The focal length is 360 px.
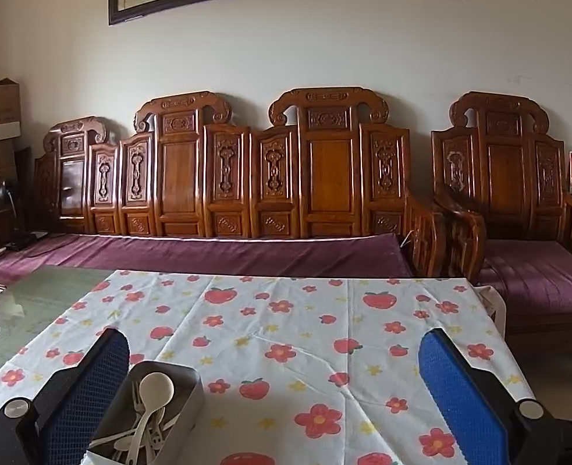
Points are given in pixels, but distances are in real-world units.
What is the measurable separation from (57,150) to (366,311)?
6.328ft

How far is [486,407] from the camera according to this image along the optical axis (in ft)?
0.240

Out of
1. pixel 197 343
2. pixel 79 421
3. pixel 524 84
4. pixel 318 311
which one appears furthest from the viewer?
pixel 524 84

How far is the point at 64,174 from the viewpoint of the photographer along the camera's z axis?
1.774 meters

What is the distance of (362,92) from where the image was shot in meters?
1.439

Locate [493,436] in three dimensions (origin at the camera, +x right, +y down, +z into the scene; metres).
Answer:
(0.051, 0.050, 0.066)

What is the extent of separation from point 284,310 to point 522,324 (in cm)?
74.7

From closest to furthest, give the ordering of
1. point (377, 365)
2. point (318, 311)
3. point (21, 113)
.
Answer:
point (377, 365) < point (318, 311) < point (21, 113)

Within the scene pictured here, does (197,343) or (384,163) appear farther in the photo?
(384,163)

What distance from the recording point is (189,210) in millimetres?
1645

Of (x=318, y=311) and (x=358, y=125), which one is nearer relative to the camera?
(x=318, y=311)

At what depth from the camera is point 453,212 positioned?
104.2cm

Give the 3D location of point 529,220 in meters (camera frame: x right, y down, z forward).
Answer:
(1.106, -0.053, 1.354)

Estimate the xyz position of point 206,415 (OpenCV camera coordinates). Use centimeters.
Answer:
(-12.0, 28.3, 49.2)

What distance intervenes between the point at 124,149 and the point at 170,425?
156.8cm

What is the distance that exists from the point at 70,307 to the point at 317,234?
104.3 centimetres

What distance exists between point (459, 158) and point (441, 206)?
1.343 feet

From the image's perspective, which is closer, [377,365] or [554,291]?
[377,365]

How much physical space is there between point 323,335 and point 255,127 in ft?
3.819

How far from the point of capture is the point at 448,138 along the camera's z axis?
1418 millimetres

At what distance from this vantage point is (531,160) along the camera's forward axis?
1332mm

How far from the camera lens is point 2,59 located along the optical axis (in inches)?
66.20

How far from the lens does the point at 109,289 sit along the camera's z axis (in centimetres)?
90.2
